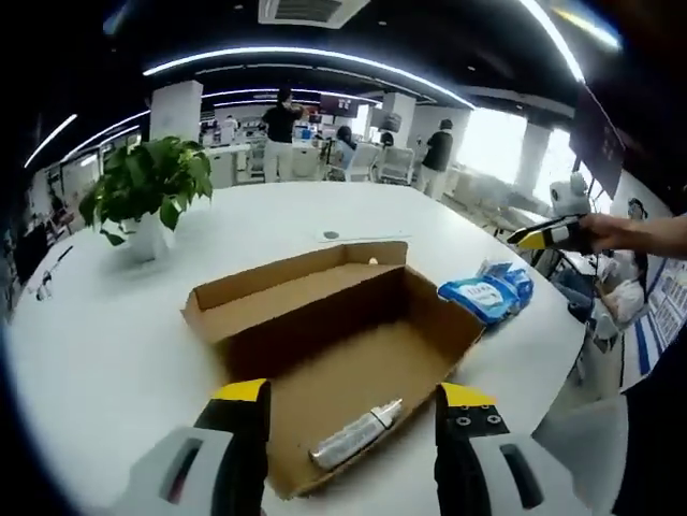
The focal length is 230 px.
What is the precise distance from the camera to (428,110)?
428.4 centimetres

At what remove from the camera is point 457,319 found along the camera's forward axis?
11.13 inches

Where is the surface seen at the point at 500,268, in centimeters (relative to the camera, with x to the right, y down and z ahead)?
(36.2, -2.9, 47.4)

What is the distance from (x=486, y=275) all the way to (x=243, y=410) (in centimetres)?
52.7

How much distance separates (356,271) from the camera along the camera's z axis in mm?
349

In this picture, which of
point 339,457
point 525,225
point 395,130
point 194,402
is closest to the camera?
point 339,457

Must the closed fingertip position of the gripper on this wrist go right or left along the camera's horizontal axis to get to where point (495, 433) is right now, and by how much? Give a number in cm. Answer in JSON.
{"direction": "right", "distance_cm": 5.6}

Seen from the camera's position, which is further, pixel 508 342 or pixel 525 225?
pixel 525 225

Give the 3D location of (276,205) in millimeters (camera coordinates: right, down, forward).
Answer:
(-260, -248, 699)

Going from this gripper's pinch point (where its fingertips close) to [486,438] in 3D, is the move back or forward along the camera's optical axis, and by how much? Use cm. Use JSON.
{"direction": "back", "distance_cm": 6.8}

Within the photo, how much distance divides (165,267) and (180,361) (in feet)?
0.894

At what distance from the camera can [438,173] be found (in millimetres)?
3103

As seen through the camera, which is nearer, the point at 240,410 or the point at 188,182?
the point at 240,410

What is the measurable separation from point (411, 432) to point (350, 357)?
0.130 m

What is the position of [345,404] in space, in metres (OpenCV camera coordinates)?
(-0.010, 0.146, 0.237)

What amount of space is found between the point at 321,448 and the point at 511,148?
492.3 cm

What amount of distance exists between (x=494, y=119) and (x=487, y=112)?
254 millimetres

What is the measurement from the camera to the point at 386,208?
814 millimetres

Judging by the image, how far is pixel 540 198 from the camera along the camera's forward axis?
2786 millimetres

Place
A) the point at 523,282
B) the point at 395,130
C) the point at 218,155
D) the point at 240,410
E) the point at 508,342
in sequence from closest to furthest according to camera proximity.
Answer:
the point at 240,410 < the point at 508,342 < the point at 523,282 < the point at 218,155 < the point at 395,130

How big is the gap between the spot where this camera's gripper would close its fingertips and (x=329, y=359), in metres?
0.173

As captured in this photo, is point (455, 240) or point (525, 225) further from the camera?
point (525, 225)

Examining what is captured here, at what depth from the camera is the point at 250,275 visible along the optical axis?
338mm

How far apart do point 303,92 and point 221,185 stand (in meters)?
4.037

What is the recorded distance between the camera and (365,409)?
0.235 meters

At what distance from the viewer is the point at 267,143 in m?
2.117

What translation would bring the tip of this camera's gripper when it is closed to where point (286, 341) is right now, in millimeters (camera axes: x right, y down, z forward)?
(-77, 22, 127)
